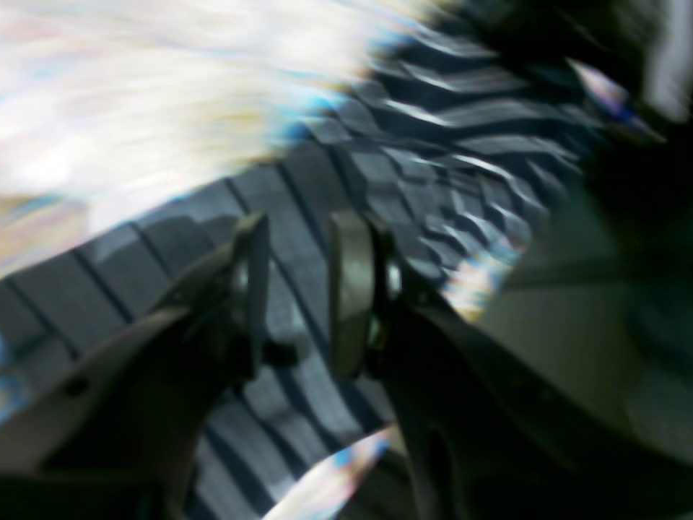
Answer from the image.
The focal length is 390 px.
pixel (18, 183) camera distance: 16.8 cm
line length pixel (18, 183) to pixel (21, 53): 6.2 cm
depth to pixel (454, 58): 26.4 cm
